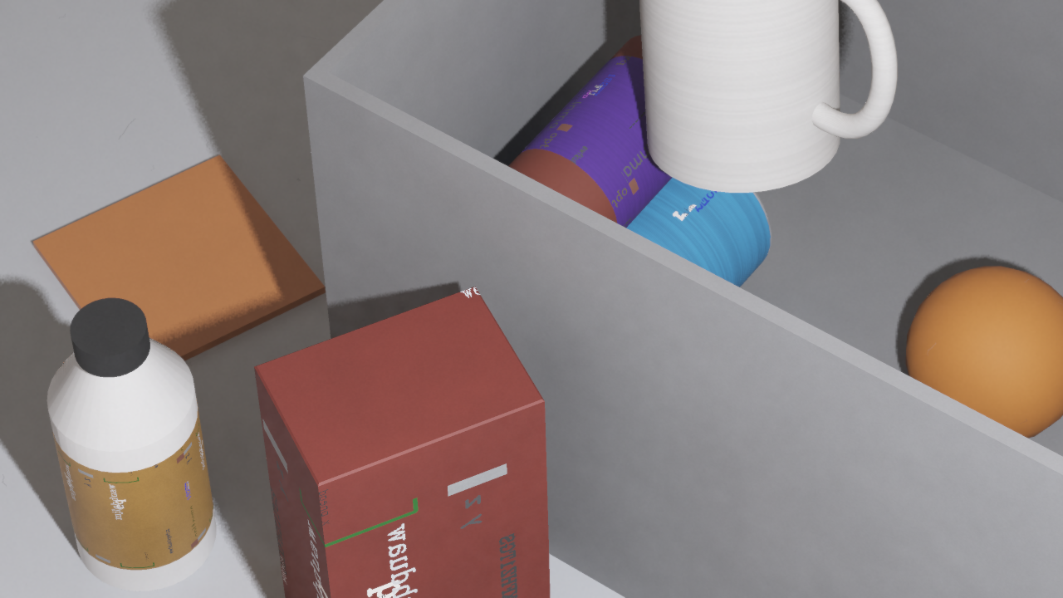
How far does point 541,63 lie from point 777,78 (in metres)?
0.149

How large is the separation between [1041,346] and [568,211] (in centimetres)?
25.2

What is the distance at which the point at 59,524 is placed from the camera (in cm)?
138.0

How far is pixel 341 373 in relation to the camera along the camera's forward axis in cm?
120.6

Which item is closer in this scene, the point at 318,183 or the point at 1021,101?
the point at 318,183

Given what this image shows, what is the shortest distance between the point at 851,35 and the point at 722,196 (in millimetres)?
143

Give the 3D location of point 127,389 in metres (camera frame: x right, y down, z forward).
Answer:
(-0.158, 0.035, 1.278)

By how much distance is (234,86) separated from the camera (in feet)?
5.075

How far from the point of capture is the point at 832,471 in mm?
1195

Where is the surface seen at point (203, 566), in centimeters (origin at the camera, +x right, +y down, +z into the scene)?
(-13.8, 11.2, 136.4)

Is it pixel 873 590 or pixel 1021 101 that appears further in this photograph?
pixel 1021 101

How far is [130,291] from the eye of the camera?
145.9 cm

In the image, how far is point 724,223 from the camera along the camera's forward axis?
4.579 feet

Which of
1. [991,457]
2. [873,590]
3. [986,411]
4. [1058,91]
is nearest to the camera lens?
[991,457]

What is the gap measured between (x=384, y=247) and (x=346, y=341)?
8.0 cm

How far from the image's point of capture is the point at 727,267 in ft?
4.589

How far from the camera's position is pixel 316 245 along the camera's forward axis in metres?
1.480
